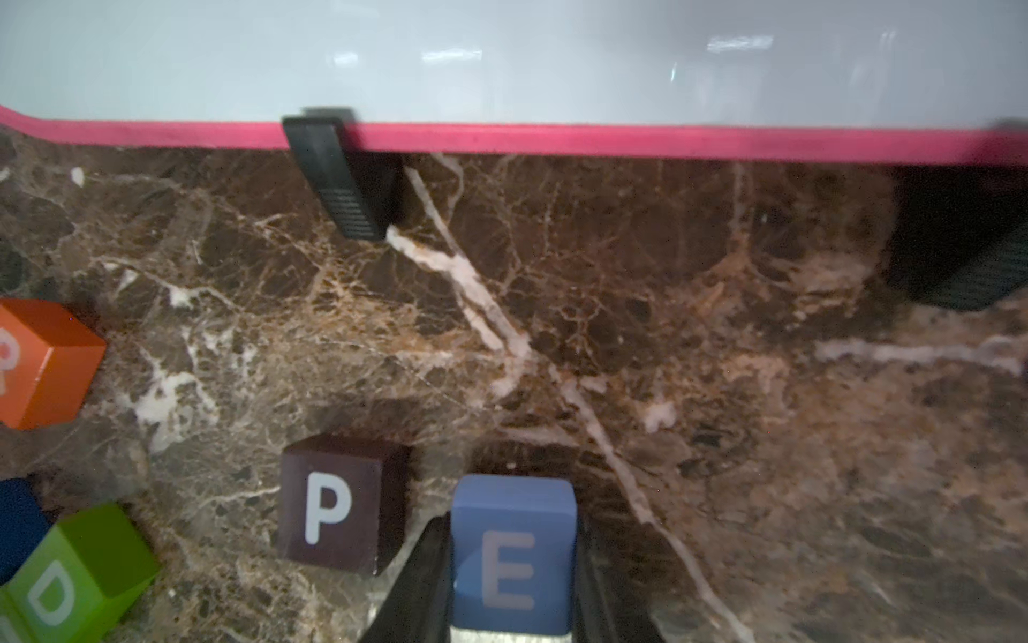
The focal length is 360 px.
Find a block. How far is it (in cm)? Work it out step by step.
Pixel: (344, 476)
Edges: (280, 497), (405, 509)
Apparent size = √((405 − 280)² + (509 − 497)²) = 126 px
Physical size ≈ 3.3 cm
Distance from the camera = focal length × physical size ÷ apparent size = 360 × 3.3 ÷ 126 = 9.4 cm
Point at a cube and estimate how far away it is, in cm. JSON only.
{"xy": [91, 568], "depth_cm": 11.0}
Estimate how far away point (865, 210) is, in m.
0.088
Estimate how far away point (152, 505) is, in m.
0.124
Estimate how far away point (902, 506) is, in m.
0.087
